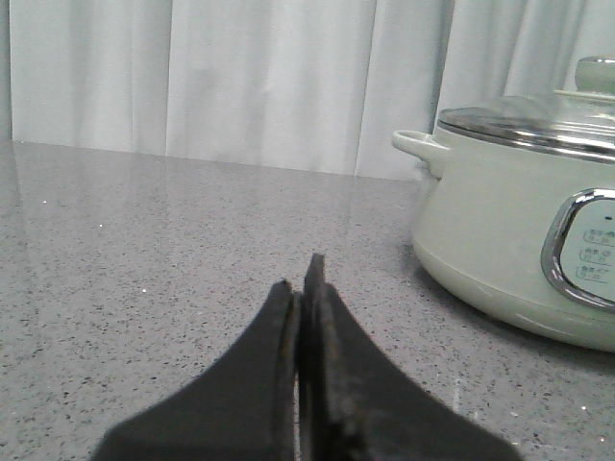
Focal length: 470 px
[request] I'm wondering how far the spot at (549, 341) is from the spot at (178, 101). (Unit: inches) A rough figure will do.
[reply] Approx. 25 in
[request] Identify the one closer to the camera: the spot at (178, 101) or the spot at (414, 369).
[reply] The spot at (414, 369)
[request] Estimate depth: the spot at (511, 64). (Unit: inches) A rough figure will do.
[reply] Approx. 29 in
[request] Distance, the spot at (376, 69) to the spot at (414, 369)? (Unit: inches) A rough figure will do.
[reply] Approx. 22 in
[request] So is the spot at (549, 341) further from the camera than 7 in, would you say? Return a boolean.
[reply] True
[request] From where this photo was taken, how far away is the spot at (376, 69)? (Unit: inches) A rough figure will do.
[reply] Approx. 29 in
[request] Estimate how far the spot at (549, 257) lies from the spot at (511, 64) in the physical scene. (Unit: inches) A rough figure will do.
[reply] Approx. 21 in
